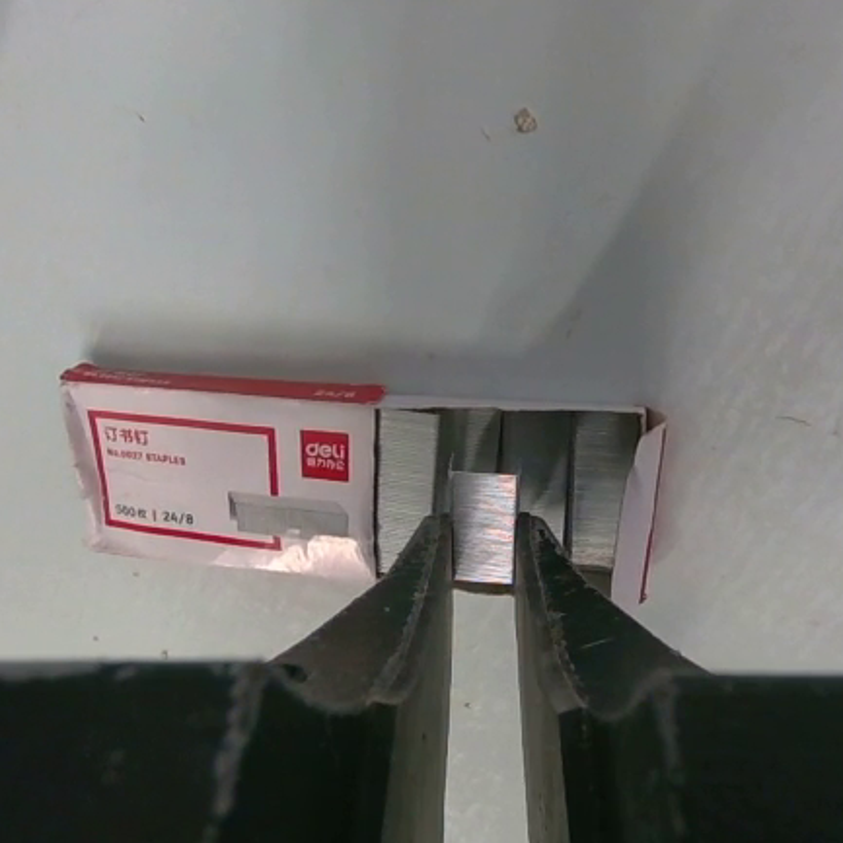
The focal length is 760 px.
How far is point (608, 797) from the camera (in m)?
0.052
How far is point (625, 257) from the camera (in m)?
0.140
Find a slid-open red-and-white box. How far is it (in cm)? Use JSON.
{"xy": [178, 452], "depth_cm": 15.8}
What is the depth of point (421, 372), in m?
0.154
